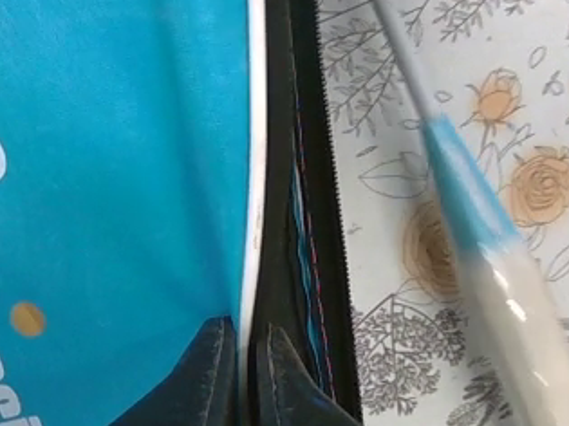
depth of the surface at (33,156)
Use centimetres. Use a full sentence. From the lens, the surface at (33,156) is about 14.9 cm away.
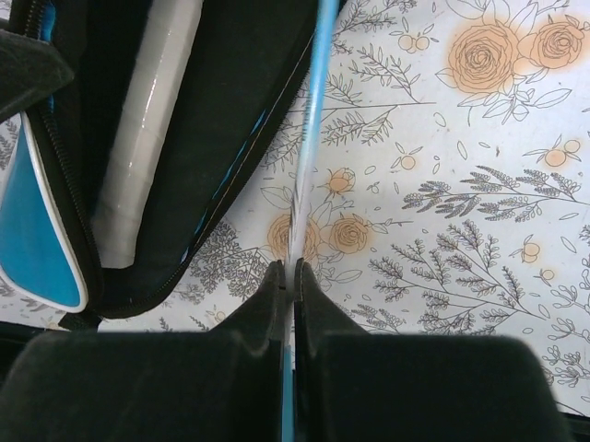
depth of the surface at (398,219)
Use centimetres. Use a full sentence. From the lens, the surface at (398,219) is about 25.2 cm away.
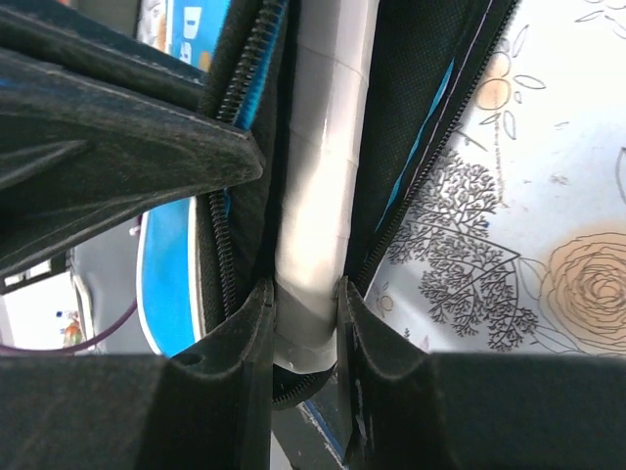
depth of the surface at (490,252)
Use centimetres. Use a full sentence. From the lens, the surface at (490,252) is about 14.8 cm away.
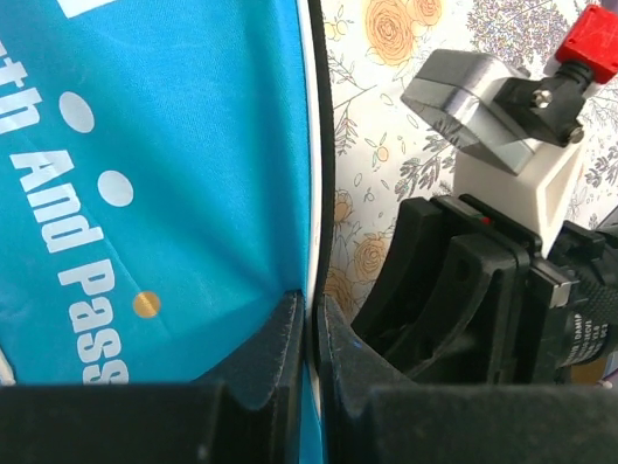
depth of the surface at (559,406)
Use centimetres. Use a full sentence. From the lens, the surface at (559,406) is about 3.2 cm away.
